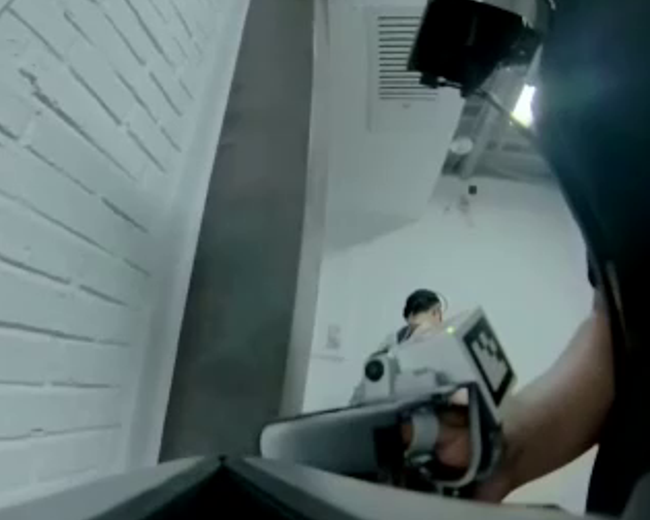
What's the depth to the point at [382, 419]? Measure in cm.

15.3

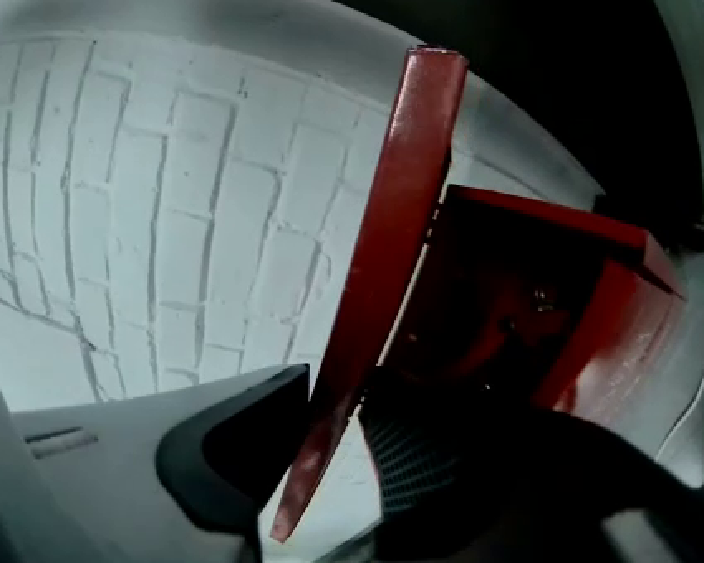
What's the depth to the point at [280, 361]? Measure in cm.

35.2

